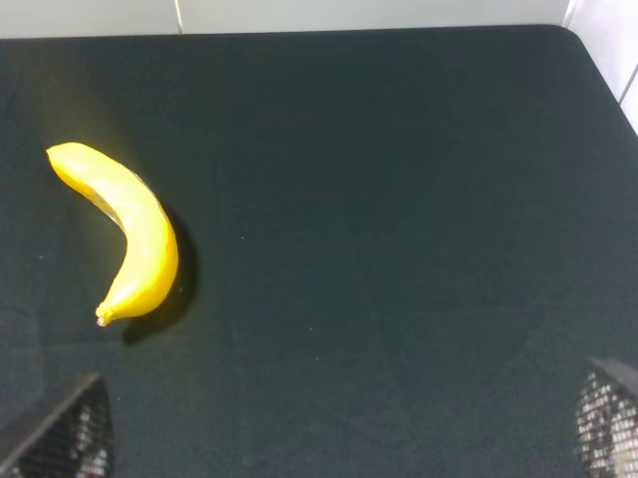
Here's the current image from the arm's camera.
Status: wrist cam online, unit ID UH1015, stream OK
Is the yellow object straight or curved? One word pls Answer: Curved
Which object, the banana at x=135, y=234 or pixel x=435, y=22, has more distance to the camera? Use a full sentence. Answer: Between pixel x=435, y=22 and the banana at x=135, y=234, the one that lies farther from the camera is pixel x=435, y=22.
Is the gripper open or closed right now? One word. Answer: Open
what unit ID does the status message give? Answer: The unit ID is UH1015.
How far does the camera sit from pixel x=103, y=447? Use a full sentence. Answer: The estimated depth of pixel x=103, y=447 from the camera is 0.120 m.
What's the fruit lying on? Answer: It's lying on a flat, dark surface that looks like black cloth.
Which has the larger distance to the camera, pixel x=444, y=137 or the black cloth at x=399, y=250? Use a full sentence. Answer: Looking at pixel x=444, y=137 and the black cloth at x=399, y=250, the one further back is pixel x=444, y=137.
